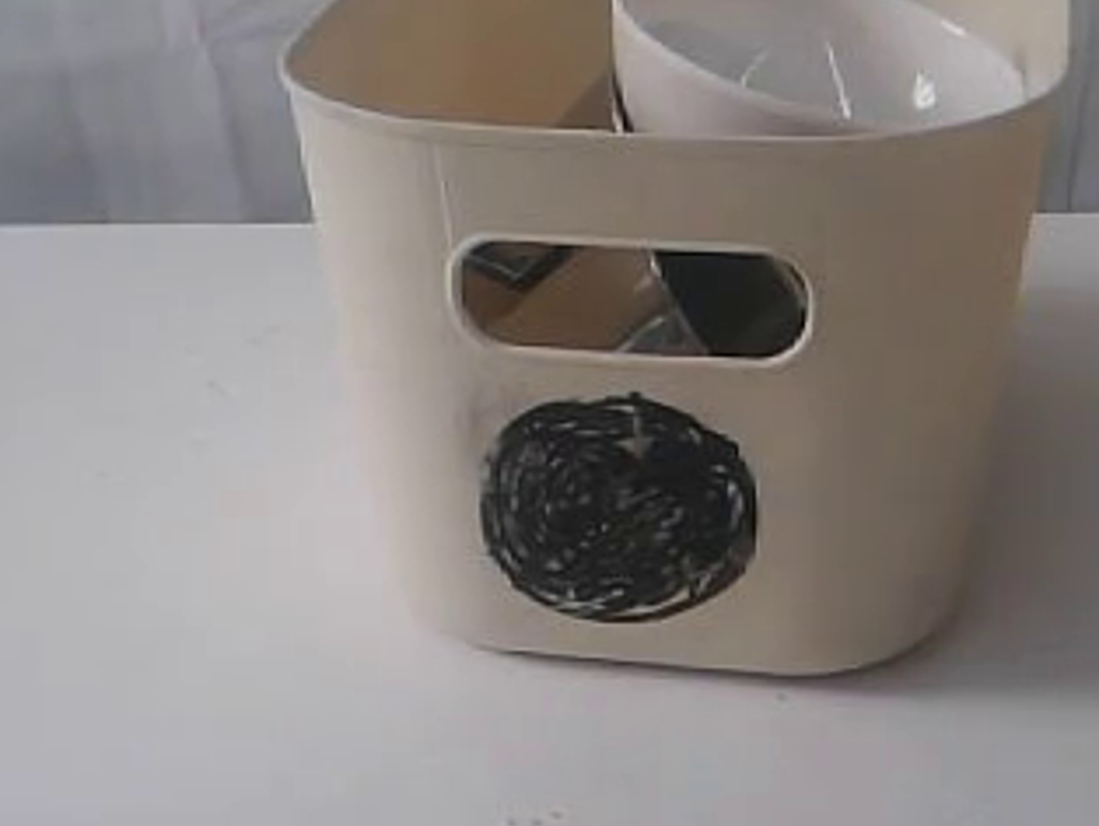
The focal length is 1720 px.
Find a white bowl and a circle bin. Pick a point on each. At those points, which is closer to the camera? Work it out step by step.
White bowl: at (733, 43), depth ≈ 47.9 cm
Circle bin: at (610, 505), depth ≈ 40.5 cm
Compare the depths: 40.5 < 47.9
Answer: circle bin
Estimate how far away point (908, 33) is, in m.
0.487
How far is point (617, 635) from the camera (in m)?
0.431
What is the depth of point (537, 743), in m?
0.421
